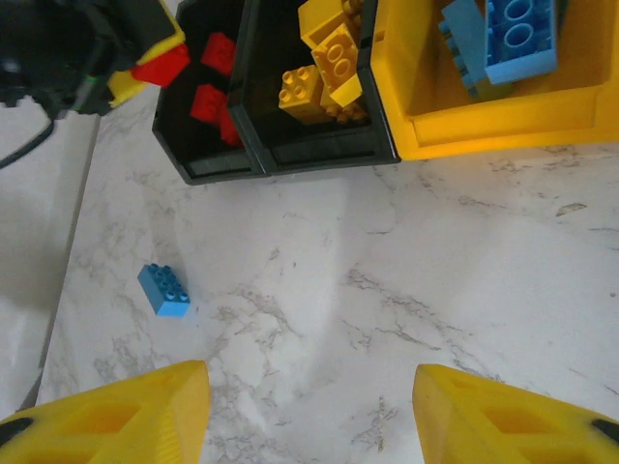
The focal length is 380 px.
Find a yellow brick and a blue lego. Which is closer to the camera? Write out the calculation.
Yellow brick: at (302, 87), depth: about 30.0 cm
Blue lego: at (168, 299), depth: about 38.8 cm
Compare the depths: 30.0 < 38.8
Answer: yellow brick
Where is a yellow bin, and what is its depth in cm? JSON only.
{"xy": [568, 105], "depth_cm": 18.7}
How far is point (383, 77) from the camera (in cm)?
22.2
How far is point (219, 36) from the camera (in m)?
0.39
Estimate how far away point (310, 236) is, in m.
0.33
